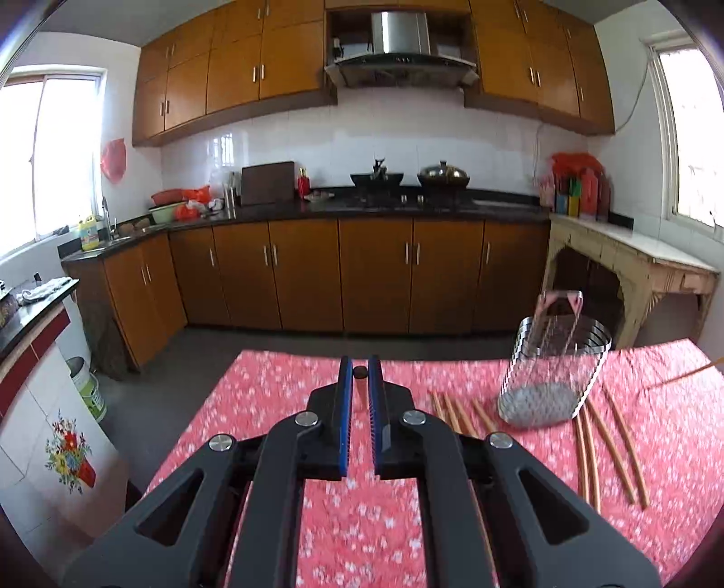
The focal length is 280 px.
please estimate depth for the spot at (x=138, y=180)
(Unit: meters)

1.586 meters.

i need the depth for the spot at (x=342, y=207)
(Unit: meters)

1.422 meters.

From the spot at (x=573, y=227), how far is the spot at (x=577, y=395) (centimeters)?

107.3 centimeters.

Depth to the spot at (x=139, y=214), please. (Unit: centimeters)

167.4 centimeters.

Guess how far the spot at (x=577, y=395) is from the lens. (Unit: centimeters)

28.7 centimeters.

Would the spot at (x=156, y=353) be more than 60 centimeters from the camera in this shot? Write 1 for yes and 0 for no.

1

